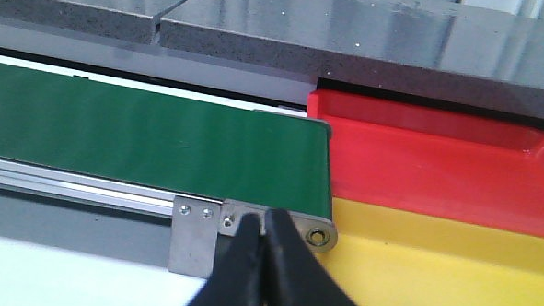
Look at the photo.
What vertical jog, in the gripper's frame, puts the fingertips in line with the yellow plastic tray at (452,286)? Roughly is fine. Use a full sentence.
The up/down move of the end effector in its own frame that lines it up with the yellow plastic tray is 18 centimeters down.
Is the target, the yellow plastic tray, left or right of where the fingers are? Use a full sentence.
From the hand's current position, the yellow plastic tray is to the right.
How far is the long matte green belt from where the fingertips are? Roughly is fine. Use a full sentence.
From the fingertips, the distance to the long matte green belt comes to 30 centimeters.
What's the camera depth reading for the yellow plastic tray? Roughly is fine. Use a full sentence.
The yellow plastic tray is at a depth of 36 centimeters.
